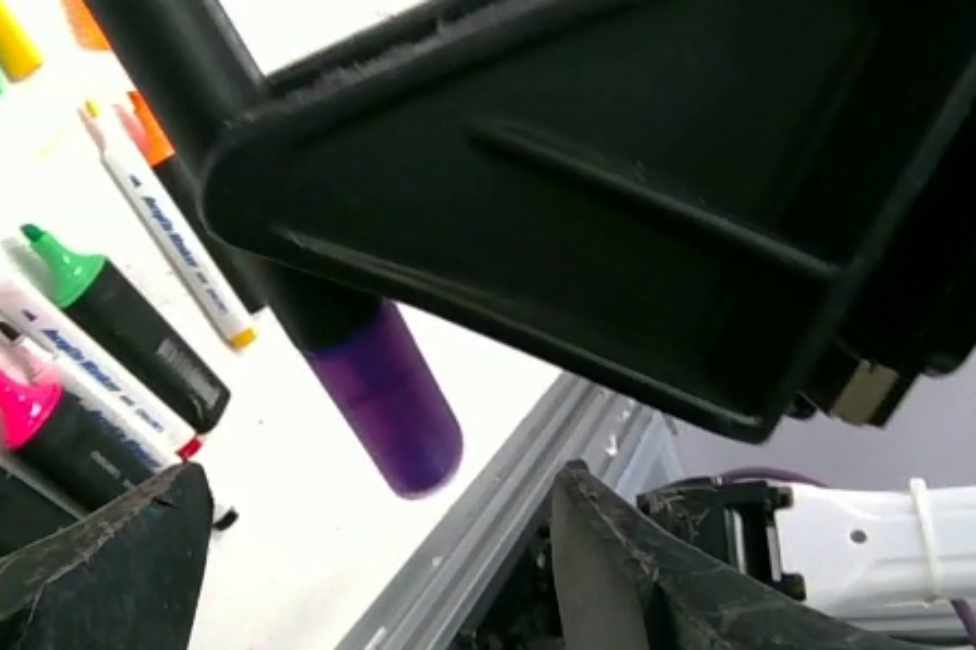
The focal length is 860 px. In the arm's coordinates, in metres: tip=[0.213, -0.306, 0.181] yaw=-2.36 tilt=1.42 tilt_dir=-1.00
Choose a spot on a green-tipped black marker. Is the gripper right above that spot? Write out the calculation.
Green-tipped black marker: at (98, 296)
Spot straight below the gripper: (377, 486)
Gap right in the picture ≈ 0.030 m (measured in the arm's xy plane; from this camera angle, the point appears left of the landing spot)
Gap up in the picture ≈ 0.104 m
Picture right, in the arm's axes = (cos(yaw), sin(yaw)) = (cos(-2.36), sin(-2.36)) = (-0.710, -0.704)
Picture up, in the arm's axes = (-sin(yaw), cos(yaw)) = (0.704, -0.710)
Move = gap right × picture right + gap up × picture up = 0.030 × (-0.710, -0.704) + 0.104 × (0.704, -0.710) = (0.052, -0.095) m
Goal = tip + move = (0.213, -0.306) + (0.052, -0.095) = (0.265, -0.401) m
Length of the move = √(0.052² + (-0.095)²) = 0.108 m
Lined up (within 0.02 m)? 0.108 ≥ 0.02, so no
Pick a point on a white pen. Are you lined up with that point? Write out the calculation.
White pen: at (127, 166)
Spot straight below the gripper: (377, 486)
Gap right in the picture ≈ 0.035 m (measured in the arm's xy plane; from this camera angle, the point appears left of the landing spot)
Gap up in the picture ≈ 0.166 m
Picture right, in the arm's axes = (cos(yaw), sin(yaw)) = (cos(-2.36), sin(-2.36)) = (-0.710, -0.704)
Picture up, in the arm's axes = (-sin(yaw), cos(yaw)) = (0.704, -0.710)
Move = gap right × picture right + gap up × picture up = 0.035 × (-0.710, -0.704) + 0.166 × (0.704, -0.710) = (0.092, -0.143) m
Goal = tip + move = (0.213, -0.306) + (0.092, -0.143) = (0.305, -0.449) m
Length of the move = √(0.092² + (-0.143)²) = 0.170 m
Lined up (within 0.02 m)? 0.170 ≥ 0.02, so no
